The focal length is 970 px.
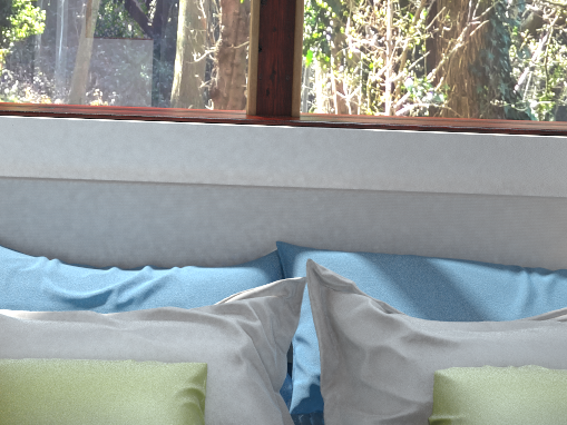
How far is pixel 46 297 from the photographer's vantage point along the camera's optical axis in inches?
90.1

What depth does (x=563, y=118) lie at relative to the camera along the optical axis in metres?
2.81

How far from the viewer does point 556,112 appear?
2807 mm

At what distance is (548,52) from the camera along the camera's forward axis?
109 inches

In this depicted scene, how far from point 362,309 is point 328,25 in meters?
0.89

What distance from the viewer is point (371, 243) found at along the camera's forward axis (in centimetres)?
264

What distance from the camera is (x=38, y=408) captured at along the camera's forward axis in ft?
6.05

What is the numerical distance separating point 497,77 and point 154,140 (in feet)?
3.21

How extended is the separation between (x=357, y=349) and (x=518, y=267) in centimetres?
64

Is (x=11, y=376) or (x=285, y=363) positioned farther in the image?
(x=285, y=363)

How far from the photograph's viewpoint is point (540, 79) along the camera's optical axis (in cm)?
278

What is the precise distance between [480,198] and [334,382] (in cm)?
74

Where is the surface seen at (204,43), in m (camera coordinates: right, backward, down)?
(-0.22, -2.67, -0.47)

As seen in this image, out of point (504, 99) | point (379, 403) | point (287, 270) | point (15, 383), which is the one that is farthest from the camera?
point (504, 99)

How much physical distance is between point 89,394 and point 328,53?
48.9 inches

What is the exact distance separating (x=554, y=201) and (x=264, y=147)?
2.52ft

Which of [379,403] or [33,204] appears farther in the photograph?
[33,204]

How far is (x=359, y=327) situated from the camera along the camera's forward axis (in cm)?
217

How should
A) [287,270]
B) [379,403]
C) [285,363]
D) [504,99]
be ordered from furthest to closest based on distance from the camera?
1. [504,99]
2. [287,270]
3. [285,363]
4. [379,403]

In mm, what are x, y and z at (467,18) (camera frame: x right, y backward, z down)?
(513, -2730, -542)

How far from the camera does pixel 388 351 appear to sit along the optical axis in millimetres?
2111

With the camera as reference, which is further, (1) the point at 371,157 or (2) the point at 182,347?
(1) the point at 371,157

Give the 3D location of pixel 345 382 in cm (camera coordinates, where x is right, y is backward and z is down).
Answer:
(13, -217, 35)
